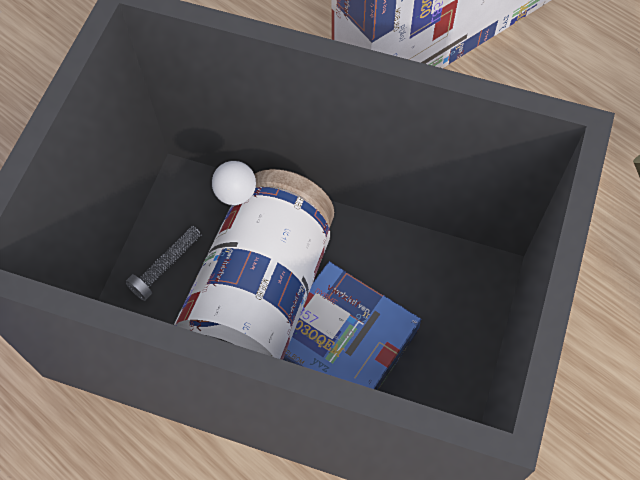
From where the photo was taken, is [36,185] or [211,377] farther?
[36,185]

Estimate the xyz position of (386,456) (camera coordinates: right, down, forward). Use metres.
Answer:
(0.035, 0.114, 0.455)

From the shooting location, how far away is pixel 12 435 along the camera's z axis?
1.853 feet

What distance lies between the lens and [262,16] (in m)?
0.71

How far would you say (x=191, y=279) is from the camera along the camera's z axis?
0.61 m

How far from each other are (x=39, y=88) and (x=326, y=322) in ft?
1.02

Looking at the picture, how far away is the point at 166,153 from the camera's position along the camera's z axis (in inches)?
25.61

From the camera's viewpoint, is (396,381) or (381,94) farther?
(396,381)

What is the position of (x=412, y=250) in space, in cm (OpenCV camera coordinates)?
(6.6, 0.7, 61.6)

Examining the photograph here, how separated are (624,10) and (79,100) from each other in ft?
1.51

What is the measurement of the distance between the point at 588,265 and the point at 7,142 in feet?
1.45

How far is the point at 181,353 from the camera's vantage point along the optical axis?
0.41m

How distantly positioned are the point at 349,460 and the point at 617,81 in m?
0.38

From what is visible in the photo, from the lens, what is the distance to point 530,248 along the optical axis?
1.904 ft

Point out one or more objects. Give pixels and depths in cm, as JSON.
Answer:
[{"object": "jar", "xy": [262, 265], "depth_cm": 51.9}, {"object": "bolt", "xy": [161, 264], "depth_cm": 60.0}]

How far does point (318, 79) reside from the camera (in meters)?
0.51

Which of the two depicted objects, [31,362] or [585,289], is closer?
[31,362]

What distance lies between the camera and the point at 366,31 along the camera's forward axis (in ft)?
1.93
